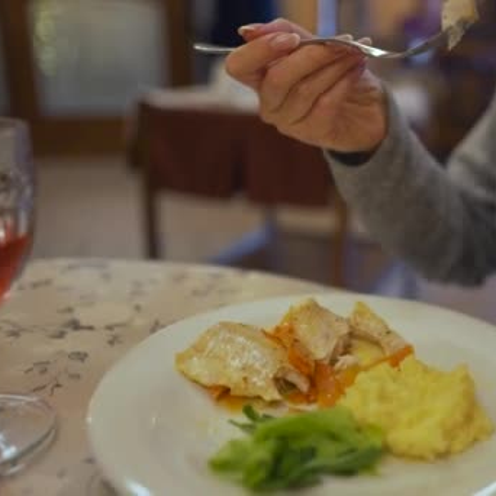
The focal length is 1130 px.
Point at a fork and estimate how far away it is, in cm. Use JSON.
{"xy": [369, 50], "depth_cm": 74.4}
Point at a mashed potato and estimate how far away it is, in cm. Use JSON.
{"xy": [419, 408], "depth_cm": 58.4}
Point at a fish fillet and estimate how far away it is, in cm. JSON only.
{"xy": [240, 361], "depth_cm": 61.9}
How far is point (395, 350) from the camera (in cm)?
65.9
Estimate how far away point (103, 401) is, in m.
0.584
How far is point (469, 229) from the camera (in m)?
0.937
